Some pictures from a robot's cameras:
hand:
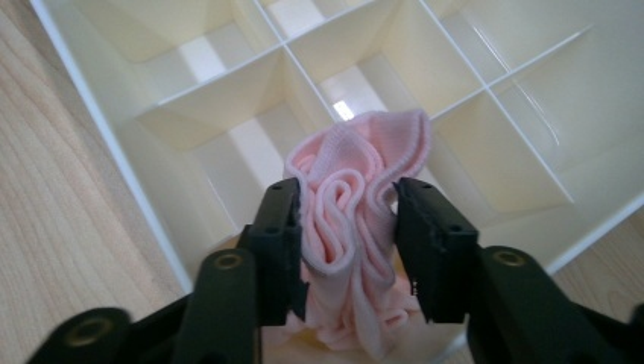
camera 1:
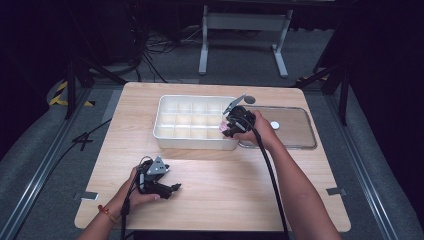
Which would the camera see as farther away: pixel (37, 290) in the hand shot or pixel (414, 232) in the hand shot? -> pixel (37, 290) in the hand shot
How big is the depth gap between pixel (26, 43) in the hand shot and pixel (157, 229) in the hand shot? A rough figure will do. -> about 9 cm
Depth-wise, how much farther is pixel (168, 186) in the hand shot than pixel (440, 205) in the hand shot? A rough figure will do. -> about 3 cm
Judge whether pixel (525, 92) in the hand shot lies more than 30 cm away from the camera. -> nope
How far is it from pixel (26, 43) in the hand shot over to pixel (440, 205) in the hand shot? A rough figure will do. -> about 23 cm
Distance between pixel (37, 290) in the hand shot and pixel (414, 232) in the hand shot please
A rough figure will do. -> about 17 cm
